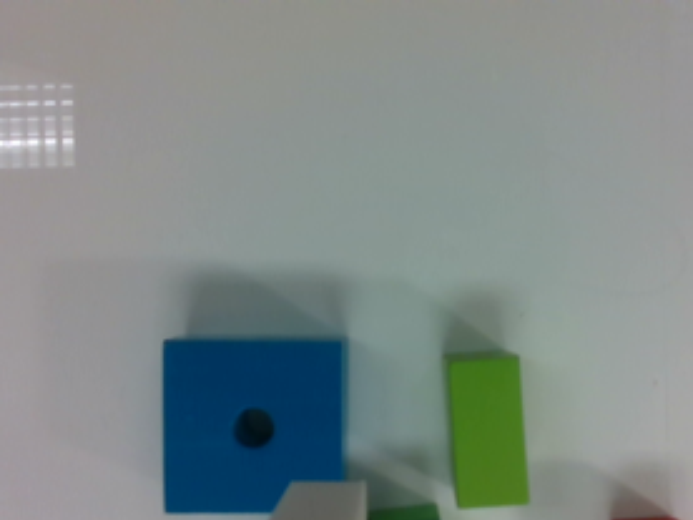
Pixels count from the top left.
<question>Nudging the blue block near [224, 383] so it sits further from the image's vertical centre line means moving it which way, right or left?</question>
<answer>left</answer>
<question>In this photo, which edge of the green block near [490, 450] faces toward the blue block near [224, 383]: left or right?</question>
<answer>left</answer>
